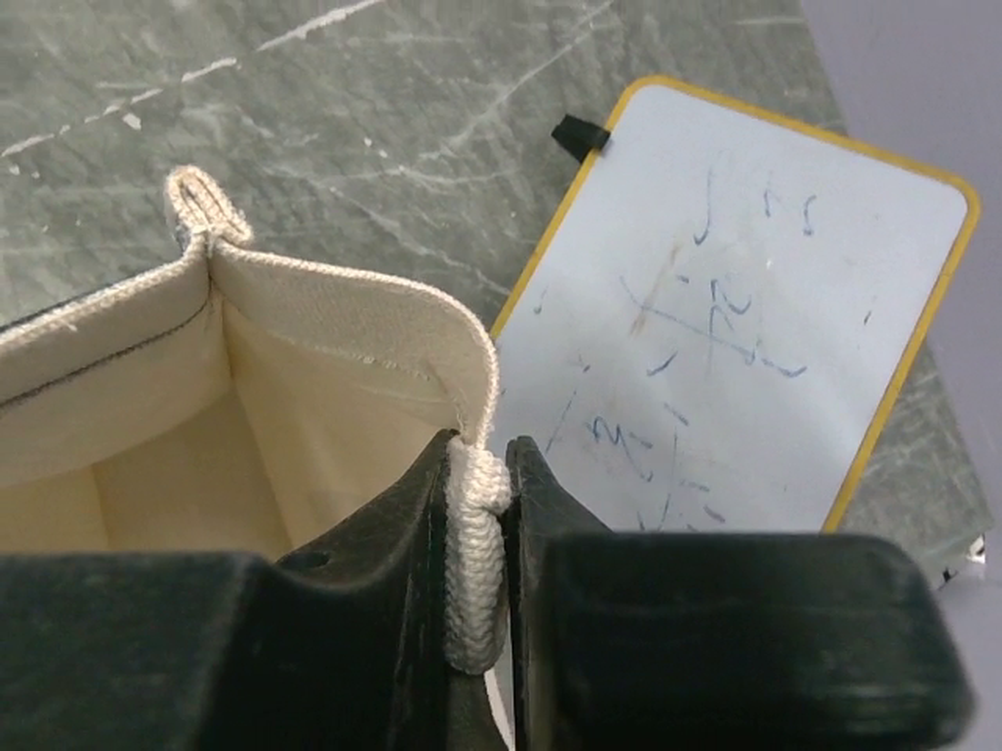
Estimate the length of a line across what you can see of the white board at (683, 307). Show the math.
Physical size: about 20.8 cm
Opposite edges: (543, 243), (891, 402)
Apparent size = sqrt((891 - 543)^2 + (402 - 243)^2) = 383 px
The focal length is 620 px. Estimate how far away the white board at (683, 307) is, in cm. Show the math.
Distance from the camera = focal length * physical size / apparent size = 620 * 20.8 / 383 = 33.7 cm
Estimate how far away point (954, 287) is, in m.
0.475
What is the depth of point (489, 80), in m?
0.382
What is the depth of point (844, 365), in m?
0.325
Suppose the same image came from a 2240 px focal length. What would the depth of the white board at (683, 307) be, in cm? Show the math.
Distance from the camera = focal length * physical size / apparent size = 2240 * 20.8 / 383 = 121.7 cm
